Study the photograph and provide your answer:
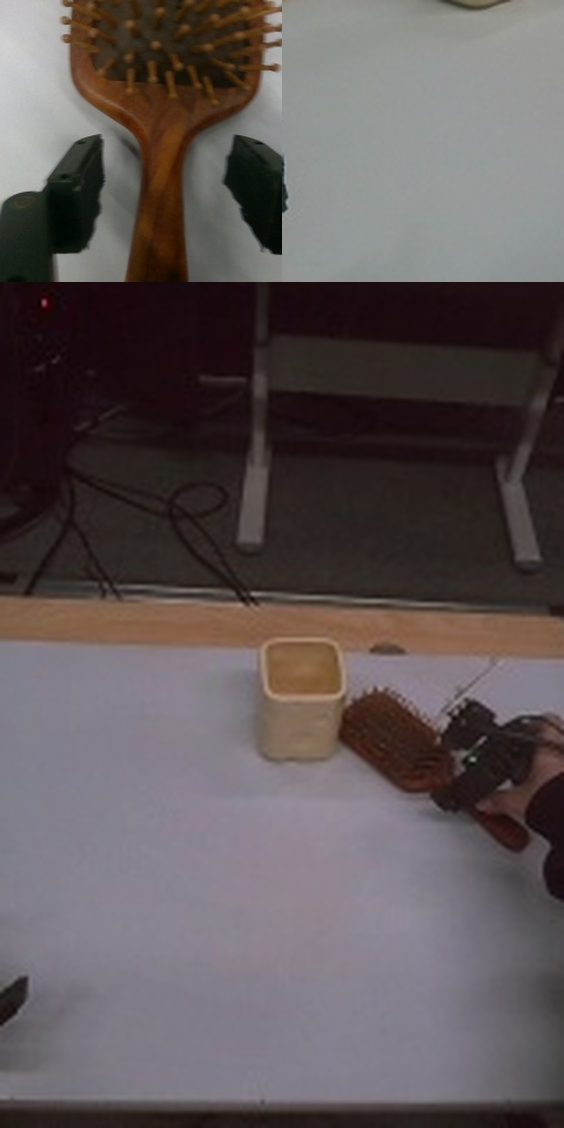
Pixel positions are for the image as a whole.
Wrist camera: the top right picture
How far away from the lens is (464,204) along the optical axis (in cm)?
20.3

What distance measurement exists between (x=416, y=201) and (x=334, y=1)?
308mm

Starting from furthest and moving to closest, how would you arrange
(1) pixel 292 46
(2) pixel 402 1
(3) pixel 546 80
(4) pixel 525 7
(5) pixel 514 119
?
(2) pixel 402 1, (4) pixel 525 7, (1) pixel 292 46, (3) pixel 546 80, (5) pixel 514 119

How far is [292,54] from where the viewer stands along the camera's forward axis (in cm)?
34.4

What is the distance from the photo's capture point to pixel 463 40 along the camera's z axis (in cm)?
34.8

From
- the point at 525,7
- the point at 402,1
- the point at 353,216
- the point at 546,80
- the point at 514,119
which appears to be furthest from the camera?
the point at 402,1

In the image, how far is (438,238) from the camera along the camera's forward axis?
18.8 centimetres

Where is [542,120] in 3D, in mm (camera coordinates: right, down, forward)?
(71, -12, 252)

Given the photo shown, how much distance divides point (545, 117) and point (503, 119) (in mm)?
25

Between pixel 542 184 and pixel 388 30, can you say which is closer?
pixel 542 184

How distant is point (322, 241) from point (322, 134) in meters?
0.080

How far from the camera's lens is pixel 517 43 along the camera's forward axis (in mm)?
340

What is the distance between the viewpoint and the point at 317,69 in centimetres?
32.3

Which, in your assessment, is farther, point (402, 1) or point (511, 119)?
point (402, 1)

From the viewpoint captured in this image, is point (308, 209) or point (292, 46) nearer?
point (308, 209)

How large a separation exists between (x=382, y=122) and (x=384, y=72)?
0.210 ft

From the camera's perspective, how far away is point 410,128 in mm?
255

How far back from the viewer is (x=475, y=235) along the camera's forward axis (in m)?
0.189

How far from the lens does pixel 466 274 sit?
0.173 metres

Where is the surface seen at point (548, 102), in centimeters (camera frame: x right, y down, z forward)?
(7.9, -2.4, 26.8)

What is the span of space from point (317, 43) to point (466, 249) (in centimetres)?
24.2

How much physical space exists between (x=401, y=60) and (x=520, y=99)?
10.0 centimetres

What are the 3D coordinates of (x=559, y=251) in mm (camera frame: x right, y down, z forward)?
(56, 45, 178)
